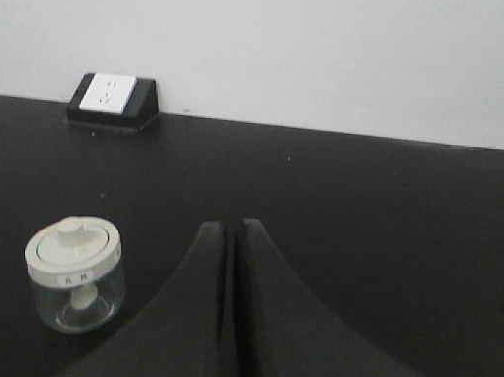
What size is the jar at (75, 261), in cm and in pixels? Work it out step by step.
Physical span: about 10.3 cm
Edges: (67, 218), (88, 330)
Span in the image = sqrt((88 - 67)^2 + (330 - 218)^2) = 114 px
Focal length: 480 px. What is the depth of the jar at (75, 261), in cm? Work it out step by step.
Depth = focal length * physical span / span in the image = 480 * 10.3 / 114 = 43.4 cm
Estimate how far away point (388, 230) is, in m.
0.578
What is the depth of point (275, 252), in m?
0.104
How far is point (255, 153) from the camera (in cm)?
76.3
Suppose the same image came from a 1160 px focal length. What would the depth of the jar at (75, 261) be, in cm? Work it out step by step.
Depth = focal length * physical span / span in the image = 1160 * 10.3 / 114 = 104.8 cm
